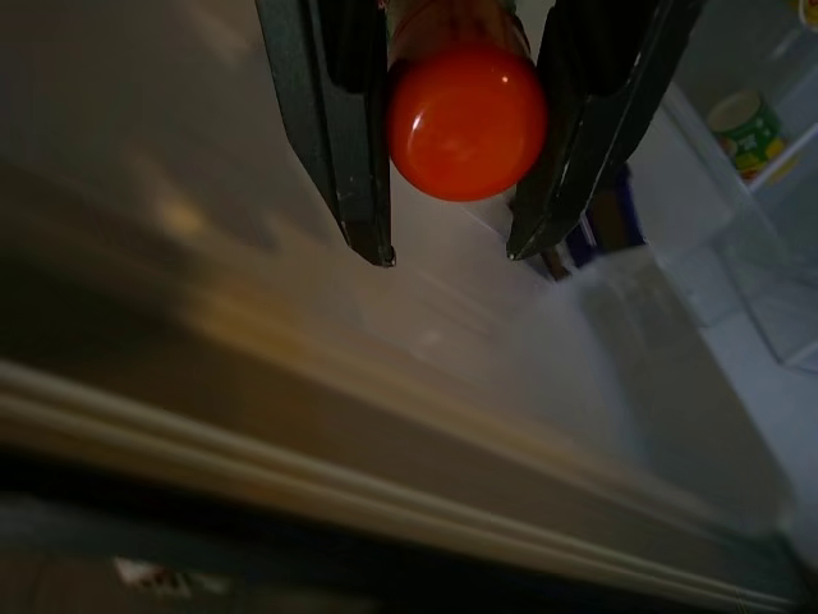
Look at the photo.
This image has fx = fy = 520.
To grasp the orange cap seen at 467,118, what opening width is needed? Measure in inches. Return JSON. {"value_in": 0.9}
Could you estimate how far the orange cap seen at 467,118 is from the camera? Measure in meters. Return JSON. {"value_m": 0.075}
